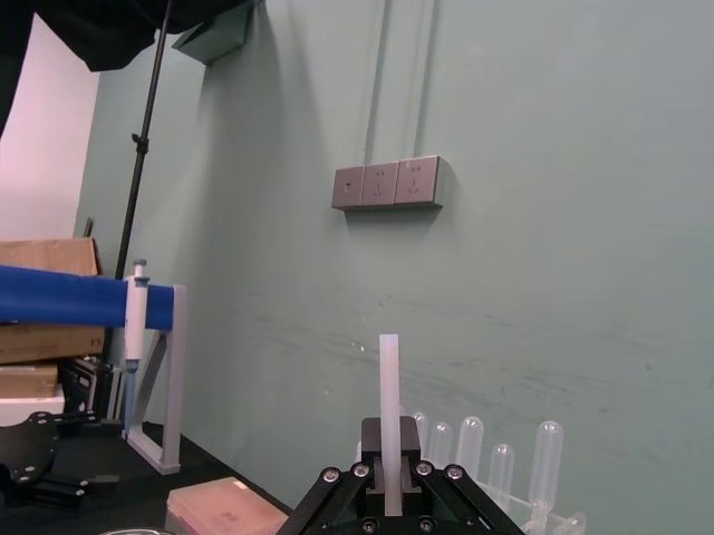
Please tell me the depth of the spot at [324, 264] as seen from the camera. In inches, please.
~39.7 inches.
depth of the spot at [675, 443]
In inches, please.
~21.1 inches.
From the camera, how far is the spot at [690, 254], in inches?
~21.8 inches.
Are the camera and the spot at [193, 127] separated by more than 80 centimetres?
Yes.
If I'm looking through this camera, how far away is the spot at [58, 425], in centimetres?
~41.0 centimetres.
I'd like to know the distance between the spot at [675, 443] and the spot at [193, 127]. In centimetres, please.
~161.7 centimetres.
